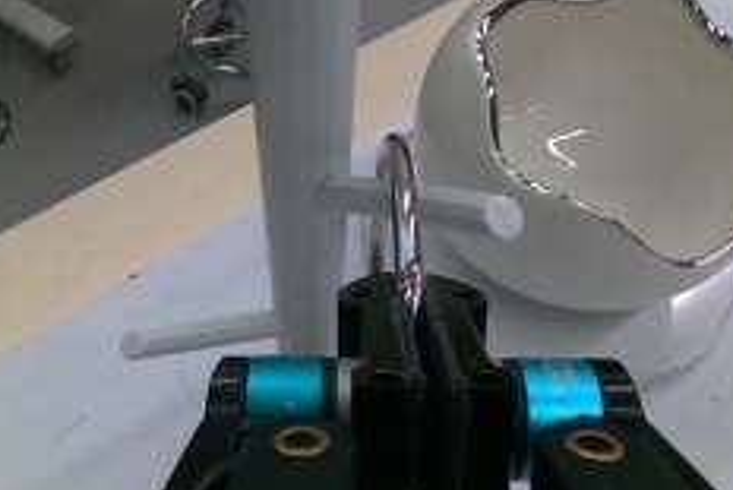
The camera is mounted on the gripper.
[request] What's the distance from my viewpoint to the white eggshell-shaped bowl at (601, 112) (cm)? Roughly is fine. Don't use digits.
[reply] twenty-nine centimetres
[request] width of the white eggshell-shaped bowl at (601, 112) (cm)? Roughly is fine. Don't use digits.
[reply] twelve centimetres
